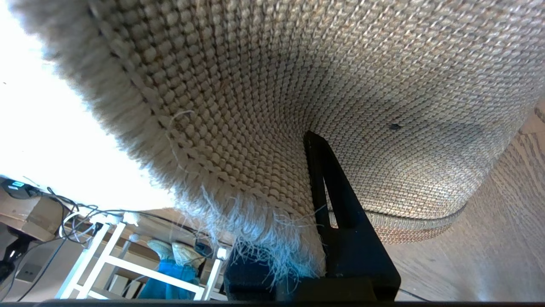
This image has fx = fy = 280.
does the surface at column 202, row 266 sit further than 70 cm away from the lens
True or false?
true
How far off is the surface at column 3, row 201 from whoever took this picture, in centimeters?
98.9 cm
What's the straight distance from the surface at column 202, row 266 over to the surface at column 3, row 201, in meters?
0.790 m
